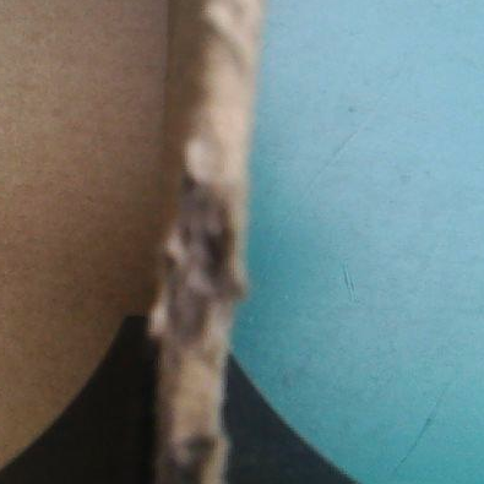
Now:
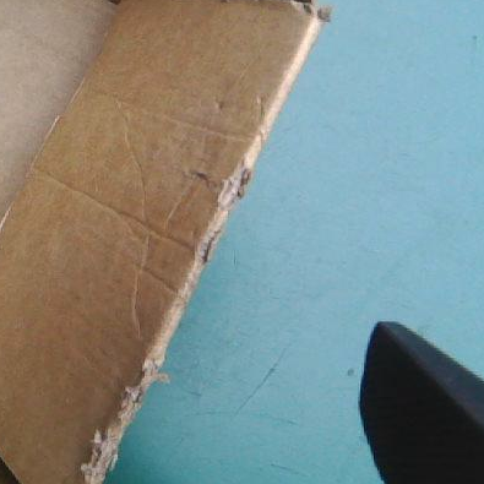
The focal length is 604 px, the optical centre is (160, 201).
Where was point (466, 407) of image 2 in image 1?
on the gripper
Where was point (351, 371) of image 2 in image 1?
out of view
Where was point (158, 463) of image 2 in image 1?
out of view
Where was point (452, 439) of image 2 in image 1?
on the gripper
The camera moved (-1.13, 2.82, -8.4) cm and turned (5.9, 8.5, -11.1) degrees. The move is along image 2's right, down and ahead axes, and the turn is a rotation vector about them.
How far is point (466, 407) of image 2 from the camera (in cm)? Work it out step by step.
In image 1: it moves with the camera, so can't triangulate
Depth: about 8.7 cm
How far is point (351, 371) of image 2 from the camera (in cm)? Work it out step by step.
In image 1: out of view, so can't triangulate
Depth: about 29.4 cm
